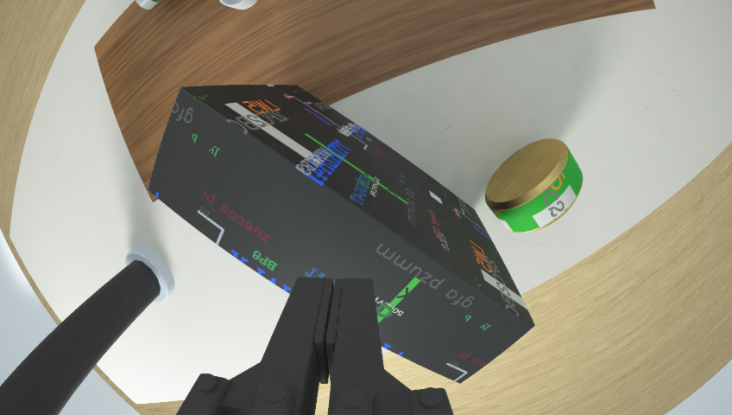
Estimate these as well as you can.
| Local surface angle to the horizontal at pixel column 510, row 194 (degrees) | 90 |
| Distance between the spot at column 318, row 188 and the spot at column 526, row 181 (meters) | 0.166 |
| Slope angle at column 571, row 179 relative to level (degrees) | 32 |
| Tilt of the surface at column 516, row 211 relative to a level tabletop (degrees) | 41 |
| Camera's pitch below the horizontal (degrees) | 68 |
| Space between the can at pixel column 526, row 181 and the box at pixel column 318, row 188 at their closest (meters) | 0.014 |
